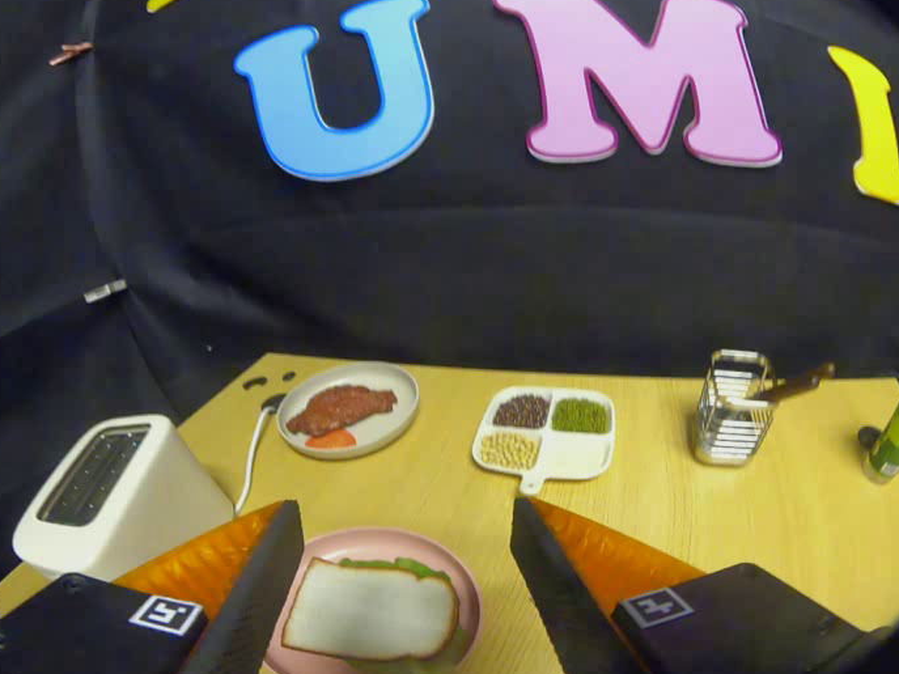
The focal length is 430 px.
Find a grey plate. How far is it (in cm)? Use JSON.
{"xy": [401, 377], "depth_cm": 59.2}
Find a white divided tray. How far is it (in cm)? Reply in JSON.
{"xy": [545, 433], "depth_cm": 44.7}
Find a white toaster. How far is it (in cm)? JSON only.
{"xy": [118, 504], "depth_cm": 23.4}
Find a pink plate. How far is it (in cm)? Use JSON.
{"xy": [466, 606], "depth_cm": 27.0}
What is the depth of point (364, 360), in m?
0.749
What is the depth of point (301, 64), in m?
0.468
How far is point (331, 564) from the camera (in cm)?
32.3
